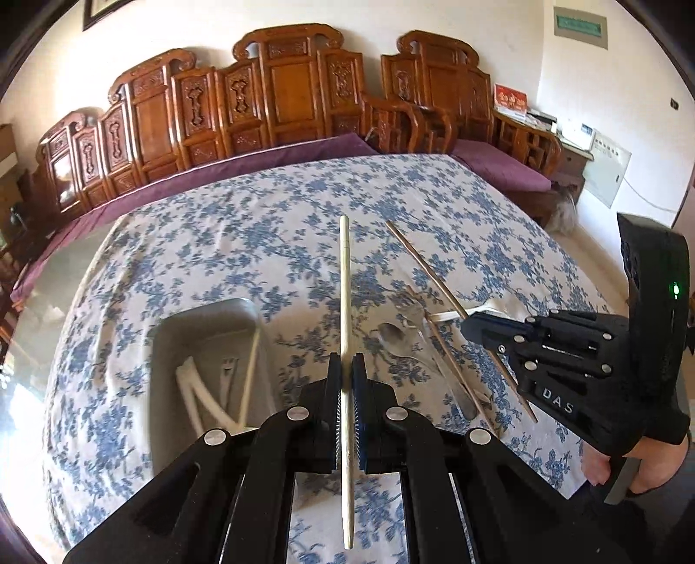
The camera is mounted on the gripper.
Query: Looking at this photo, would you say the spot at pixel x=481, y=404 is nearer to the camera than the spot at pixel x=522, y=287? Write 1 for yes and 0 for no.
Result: 1
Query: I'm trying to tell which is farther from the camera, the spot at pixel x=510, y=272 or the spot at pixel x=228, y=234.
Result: The spot at pixel x=228, y=234.
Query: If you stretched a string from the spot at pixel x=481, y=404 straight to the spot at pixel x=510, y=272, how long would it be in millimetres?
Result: 226 mm.
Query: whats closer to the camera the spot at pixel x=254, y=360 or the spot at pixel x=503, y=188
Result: The spot at pixel x=254, y=360.
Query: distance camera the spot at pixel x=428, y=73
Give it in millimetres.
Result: 1004 mm.
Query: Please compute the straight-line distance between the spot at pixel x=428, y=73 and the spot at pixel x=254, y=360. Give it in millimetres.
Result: 1538 mm.
